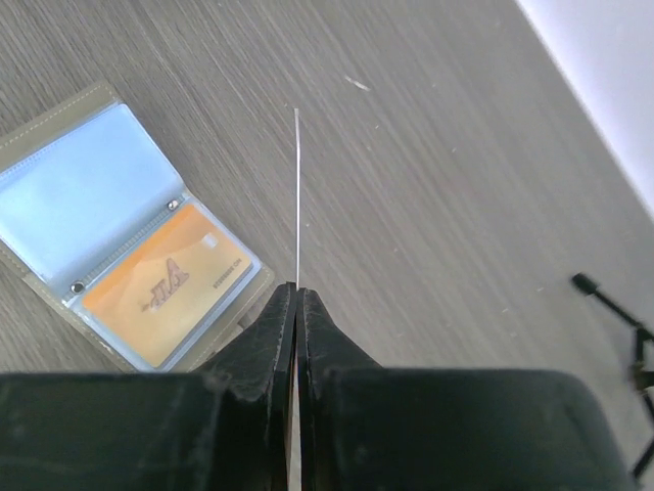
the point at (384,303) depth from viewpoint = 33.3 cm
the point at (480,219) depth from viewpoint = 41.2 cm
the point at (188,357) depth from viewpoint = 25.0 cm
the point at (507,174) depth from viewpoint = 45.1 cm
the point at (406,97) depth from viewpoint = 40.9 cm
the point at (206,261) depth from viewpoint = 26.2 cm
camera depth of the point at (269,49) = 34.6 cm
